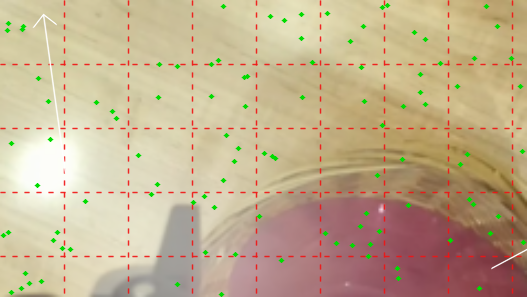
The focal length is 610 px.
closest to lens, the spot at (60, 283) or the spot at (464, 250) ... The spot at (464, 250)
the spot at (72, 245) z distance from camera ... 13 inches
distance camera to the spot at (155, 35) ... 11 inches
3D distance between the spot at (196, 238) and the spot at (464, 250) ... 6 inches
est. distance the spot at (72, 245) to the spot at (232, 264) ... 4 inches
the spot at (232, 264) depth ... 10 inches
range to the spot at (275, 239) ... 10 inches
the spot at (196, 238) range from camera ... 5 inches
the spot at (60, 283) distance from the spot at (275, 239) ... 6 inches
